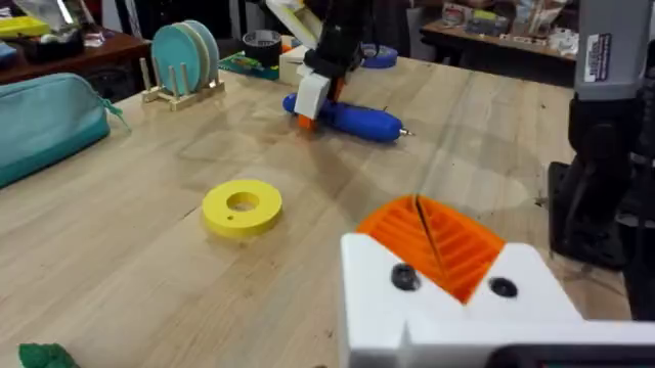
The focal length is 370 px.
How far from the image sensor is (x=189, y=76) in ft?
2.131

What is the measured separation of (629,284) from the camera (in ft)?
1.215

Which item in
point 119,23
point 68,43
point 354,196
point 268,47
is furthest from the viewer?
point 119,23

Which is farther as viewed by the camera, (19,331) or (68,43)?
(68,43)

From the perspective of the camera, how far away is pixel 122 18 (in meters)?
2.526

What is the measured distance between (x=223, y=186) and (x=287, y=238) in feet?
0.355

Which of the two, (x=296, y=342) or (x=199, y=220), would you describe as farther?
(x=199, y=220)

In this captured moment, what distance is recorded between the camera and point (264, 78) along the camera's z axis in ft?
2.580

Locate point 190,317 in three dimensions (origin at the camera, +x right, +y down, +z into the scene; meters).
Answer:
(-0.115, 0.111, 0.319)

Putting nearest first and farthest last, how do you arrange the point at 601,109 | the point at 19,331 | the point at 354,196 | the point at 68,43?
1. the point at 19,331
2. the point at 601,109
3. the point at 354,196
4. the point at 68,43

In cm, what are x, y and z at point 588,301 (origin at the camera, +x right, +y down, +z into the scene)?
(25.2, 10.8, 35.5)

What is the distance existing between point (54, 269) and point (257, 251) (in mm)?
190

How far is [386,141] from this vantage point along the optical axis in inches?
22.54

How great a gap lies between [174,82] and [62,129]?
8.34 inches

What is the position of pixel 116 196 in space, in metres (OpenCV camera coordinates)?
(-0.250, 0.011, 0.446)

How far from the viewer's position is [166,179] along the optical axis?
0.480 m

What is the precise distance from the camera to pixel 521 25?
1524mm

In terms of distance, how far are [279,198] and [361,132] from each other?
0.675ft

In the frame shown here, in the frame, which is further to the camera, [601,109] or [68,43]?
[68,43]

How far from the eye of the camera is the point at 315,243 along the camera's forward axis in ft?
1.309

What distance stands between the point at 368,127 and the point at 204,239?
299 millimetres

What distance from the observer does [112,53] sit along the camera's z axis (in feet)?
3.933

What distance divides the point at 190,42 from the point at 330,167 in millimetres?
333
